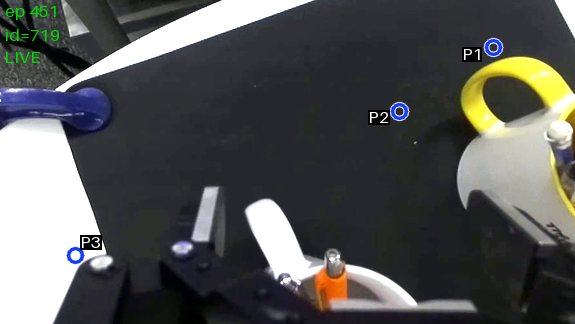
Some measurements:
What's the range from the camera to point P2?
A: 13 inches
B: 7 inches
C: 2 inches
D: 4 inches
A
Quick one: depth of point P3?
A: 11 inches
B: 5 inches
A
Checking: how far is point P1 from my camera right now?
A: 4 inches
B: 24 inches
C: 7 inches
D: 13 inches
D
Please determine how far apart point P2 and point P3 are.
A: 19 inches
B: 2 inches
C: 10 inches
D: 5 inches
C
